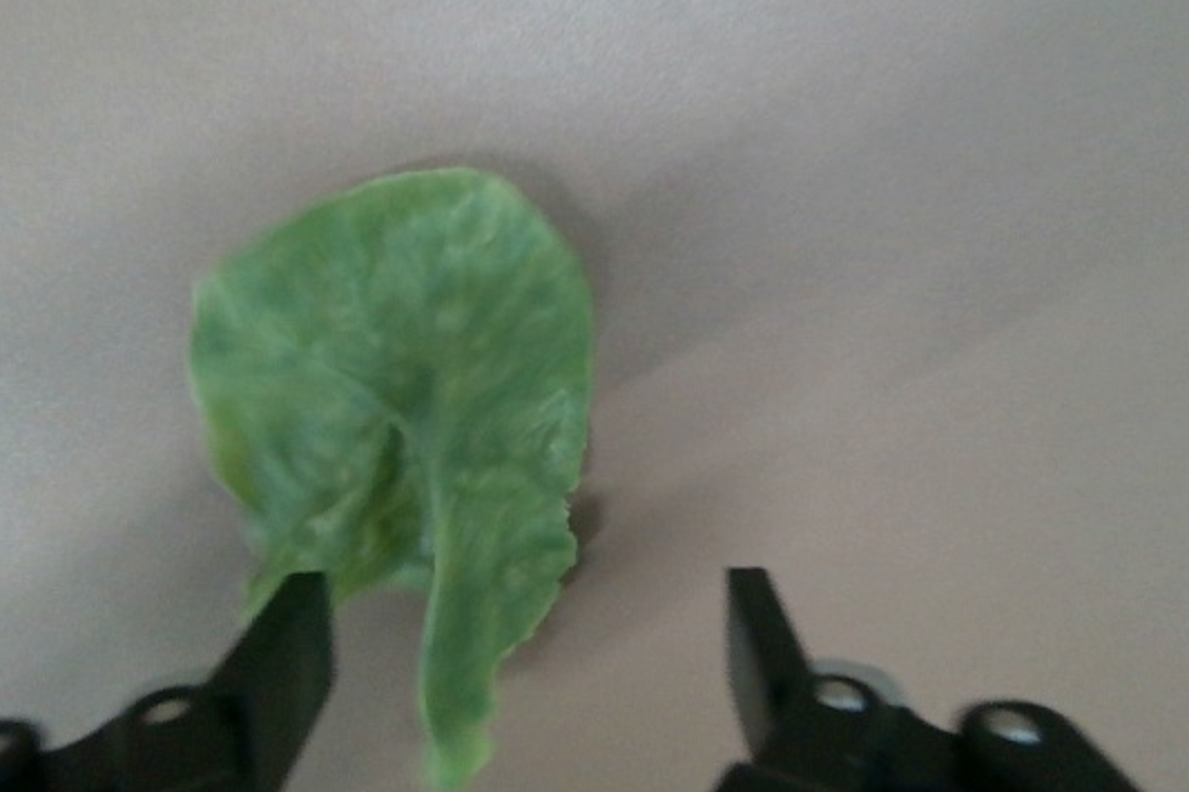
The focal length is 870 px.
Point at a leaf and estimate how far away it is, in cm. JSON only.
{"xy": [391, 351], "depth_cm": 19.5}
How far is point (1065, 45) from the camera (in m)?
0.206
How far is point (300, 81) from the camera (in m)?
0.196
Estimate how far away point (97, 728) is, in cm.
22.5
